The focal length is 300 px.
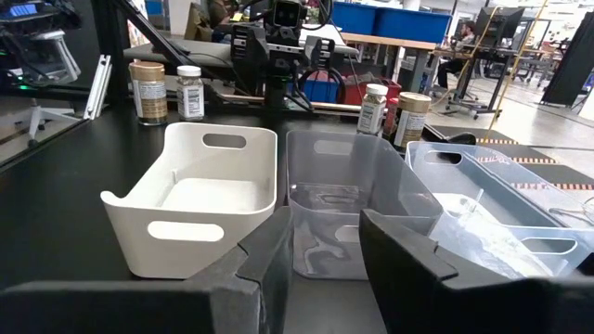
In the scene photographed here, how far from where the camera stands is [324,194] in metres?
0.429

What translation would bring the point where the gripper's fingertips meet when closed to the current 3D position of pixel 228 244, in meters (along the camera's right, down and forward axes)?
(-0.072, 0.043, 0.143)

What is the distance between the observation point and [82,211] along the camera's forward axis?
342 millimetres

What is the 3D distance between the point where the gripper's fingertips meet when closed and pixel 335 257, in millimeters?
180

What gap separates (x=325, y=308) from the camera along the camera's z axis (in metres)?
0.264

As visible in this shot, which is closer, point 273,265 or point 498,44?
point 273,265

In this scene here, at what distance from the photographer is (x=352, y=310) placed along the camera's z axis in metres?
0.265

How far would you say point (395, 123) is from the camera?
61.8 centimetres

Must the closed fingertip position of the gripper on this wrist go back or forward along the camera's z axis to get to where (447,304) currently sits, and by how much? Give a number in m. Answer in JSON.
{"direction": "back", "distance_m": 0.052}

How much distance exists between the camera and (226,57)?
116.1cm

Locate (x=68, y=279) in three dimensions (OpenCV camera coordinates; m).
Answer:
(-0.204, 0.095, 0.261)

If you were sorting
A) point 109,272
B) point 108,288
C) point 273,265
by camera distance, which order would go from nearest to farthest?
point 108,288 → point 273,265 → point 109,272

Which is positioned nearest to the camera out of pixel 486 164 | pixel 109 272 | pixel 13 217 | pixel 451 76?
pixel 109 272

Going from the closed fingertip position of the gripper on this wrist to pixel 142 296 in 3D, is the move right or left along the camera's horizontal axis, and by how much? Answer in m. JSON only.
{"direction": "left", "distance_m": 0.029}

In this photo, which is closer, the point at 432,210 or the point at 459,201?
the point at 432,210

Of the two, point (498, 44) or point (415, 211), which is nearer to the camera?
point (415, 211)

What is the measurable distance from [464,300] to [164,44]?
29.10 inches

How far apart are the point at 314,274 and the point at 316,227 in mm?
60

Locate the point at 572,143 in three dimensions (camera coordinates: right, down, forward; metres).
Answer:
(3.642, -0.374, 4.049)

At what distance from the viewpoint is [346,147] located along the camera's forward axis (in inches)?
16.97

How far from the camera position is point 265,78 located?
0.723m

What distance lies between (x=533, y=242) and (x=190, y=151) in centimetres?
39.8

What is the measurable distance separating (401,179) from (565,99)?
622.9 cm

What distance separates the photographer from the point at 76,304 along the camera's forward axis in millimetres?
35

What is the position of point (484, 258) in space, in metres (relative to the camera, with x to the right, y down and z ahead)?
(0.175, 0.084, 0.289)

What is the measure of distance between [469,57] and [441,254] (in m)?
5.492

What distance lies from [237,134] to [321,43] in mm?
253
